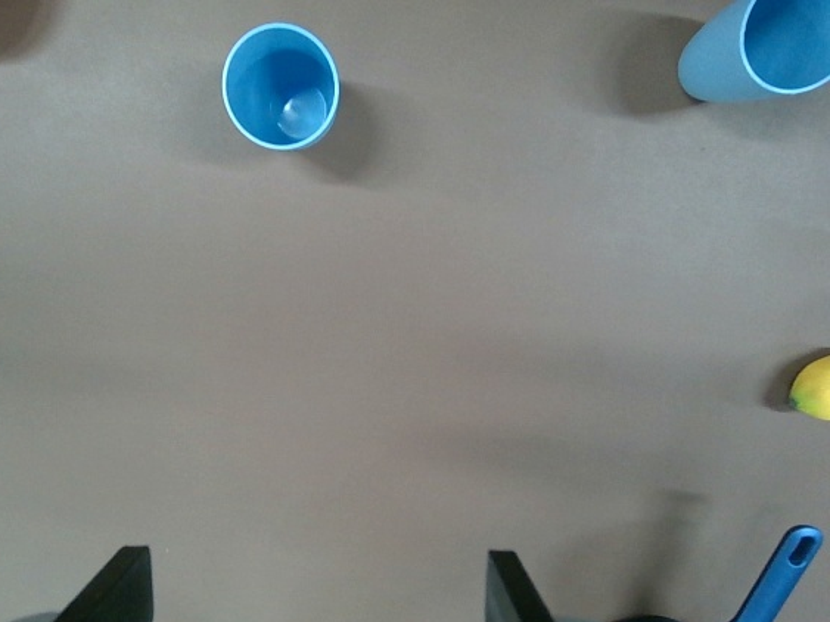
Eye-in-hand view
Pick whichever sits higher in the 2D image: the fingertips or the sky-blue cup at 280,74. In the 2D image, the sky-blue cup at 280,74 appears higher than the fingertips.
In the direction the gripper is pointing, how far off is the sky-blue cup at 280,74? About 31.6 centimeters, forward only.
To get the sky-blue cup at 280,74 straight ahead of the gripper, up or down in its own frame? Go up.
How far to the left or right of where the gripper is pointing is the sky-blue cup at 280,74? Roughly 5.0 centimeters left.
